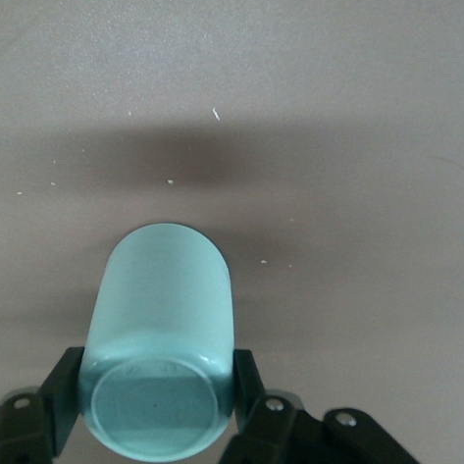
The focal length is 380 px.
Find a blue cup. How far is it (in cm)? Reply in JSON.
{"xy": [157, 361], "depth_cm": 12.5}
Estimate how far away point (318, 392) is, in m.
0.231
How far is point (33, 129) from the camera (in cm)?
18.0
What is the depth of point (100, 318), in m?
0.146
